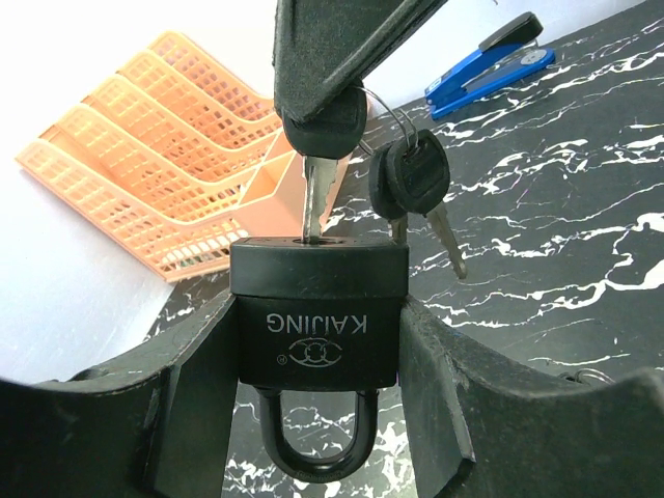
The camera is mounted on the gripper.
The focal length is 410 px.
Operator: Work out how far the spot at [75, 251] is from the camera's viewpoint.
Robot: 56.7 centimetres
Operator: Depth to the spot at [333, 408], please.
Robot: 32.4 centimetres
Operator: What distance separates the spot at [400, 377] from the camera?
Robot: 13.5 centimetres
